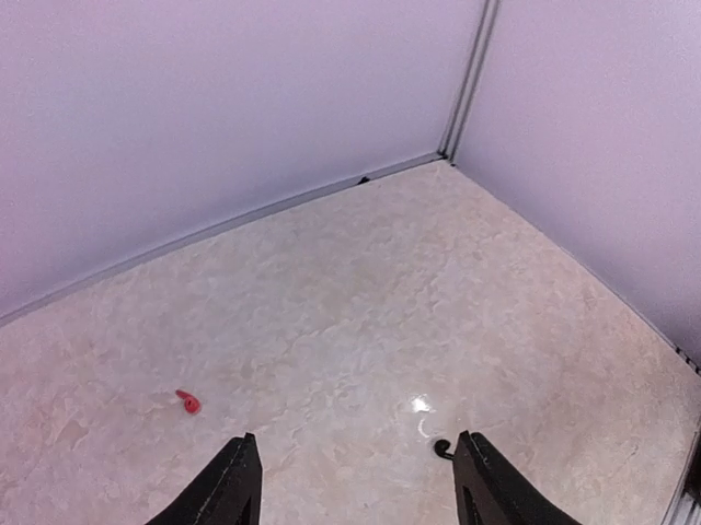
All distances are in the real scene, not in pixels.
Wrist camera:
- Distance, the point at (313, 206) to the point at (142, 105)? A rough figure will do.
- about 0.31 m
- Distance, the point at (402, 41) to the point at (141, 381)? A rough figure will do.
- about 0.62 m
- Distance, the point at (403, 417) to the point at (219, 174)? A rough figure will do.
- about 0.40 m
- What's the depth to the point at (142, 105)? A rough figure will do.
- about 0.38 m
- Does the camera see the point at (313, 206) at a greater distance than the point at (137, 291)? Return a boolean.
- true
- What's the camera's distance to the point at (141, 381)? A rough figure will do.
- about 0.37 m
